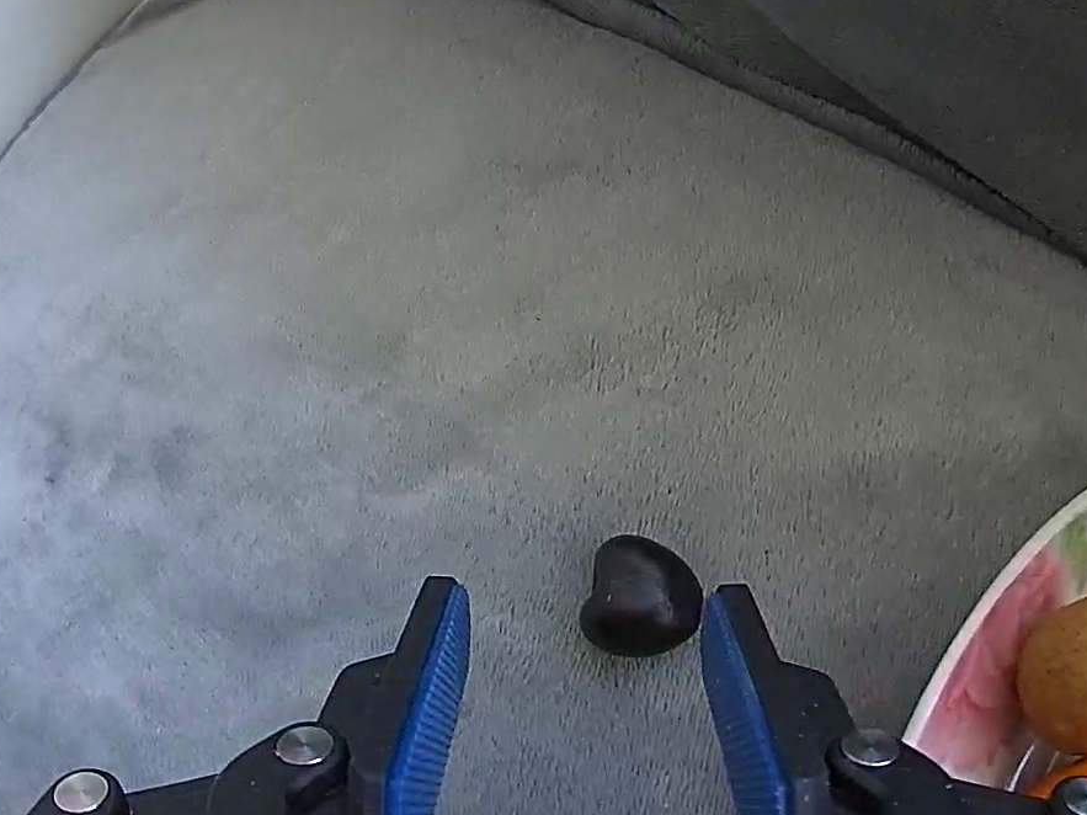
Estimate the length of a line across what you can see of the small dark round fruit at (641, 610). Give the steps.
True size: about 2.3 cm
Endpoints: (630, 656), (658, 543)
Size in the image = sqrt((658 - 630)^2 + (656 - 543)^2) = 116 px
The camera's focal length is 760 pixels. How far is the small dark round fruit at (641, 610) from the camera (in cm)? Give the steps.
Distance = focal length * true size / size in the image = 760 * 2.3 / 116 = 15.1 cm
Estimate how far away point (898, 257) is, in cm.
17.9
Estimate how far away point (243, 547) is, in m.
0.178
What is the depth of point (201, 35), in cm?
28.2
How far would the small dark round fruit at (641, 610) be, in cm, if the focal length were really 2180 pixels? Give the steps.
Distance = focal length * true size / size in the image = 2180 * 2.3 / 116 = 43.2 cm
